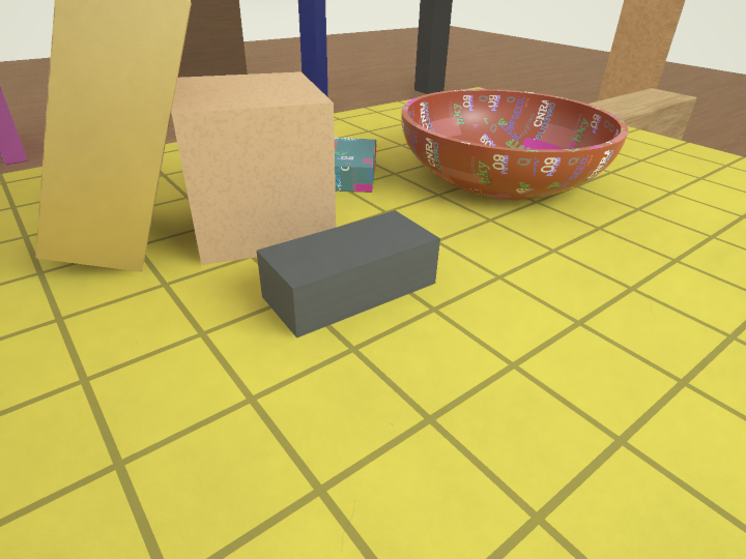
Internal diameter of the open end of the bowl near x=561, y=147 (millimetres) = 152
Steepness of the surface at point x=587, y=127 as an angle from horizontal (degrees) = 71
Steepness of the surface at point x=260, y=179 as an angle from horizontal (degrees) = 90
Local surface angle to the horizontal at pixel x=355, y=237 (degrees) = 0
